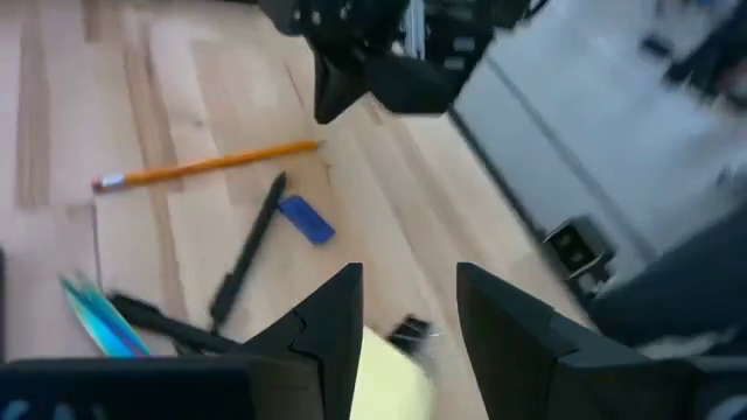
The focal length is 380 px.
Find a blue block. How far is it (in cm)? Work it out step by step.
Pixel: (306, 219)
Opposite edges: (285, 198), (327, 240)
Size in pixels = √((327 - 285)² + (240 - 198)²) = 59 px
Actual size ≈ 5.1 cm
Depth = focal length · actual size / size in pixels = 380 · 5.1 / 59 = 32.8 cm
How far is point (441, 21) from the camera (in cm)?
63.0
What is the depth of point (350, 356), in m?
0.082
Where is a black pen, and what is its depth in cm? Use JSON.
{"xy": [249, 252], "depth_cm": 27.6}
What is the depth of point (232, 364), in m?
0.035
